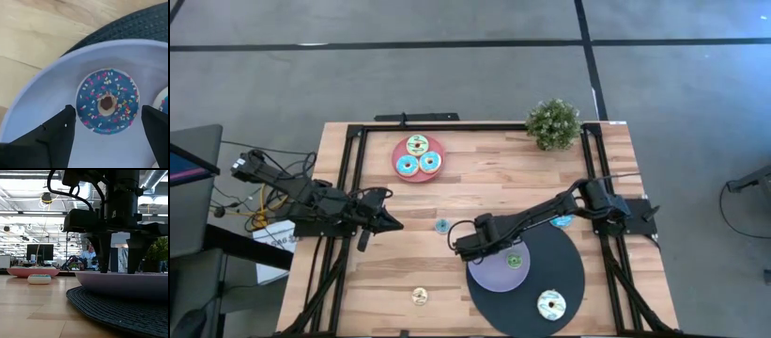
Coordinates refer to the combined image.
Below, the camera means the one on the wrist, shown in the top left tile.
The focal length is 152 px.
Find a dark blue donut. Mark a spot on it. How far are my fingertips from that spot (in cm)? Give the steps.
Where the fingertips would meet: at (108, 110), depth: about 10.9 cm
Dark blue donut: at (107, 101), depth: about 10.3 cm
Forward = object depth - fingertip depth = 10.3 - 10.9 = -0.6 cm
Right of the fingertips: about -0.1 cm
Down from the fingertips: about -0.7 cm
Straight-line distance = sqrt(forward^2 + right^2 + down^2) = sqrt((-0.6)^2 + (-0.1)^2 + (-0.7)^2) = 0.9 cm
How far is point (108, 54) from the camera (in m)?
0.09
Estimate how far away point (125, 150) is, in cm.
12.6
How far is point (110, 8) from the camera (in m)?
0.11
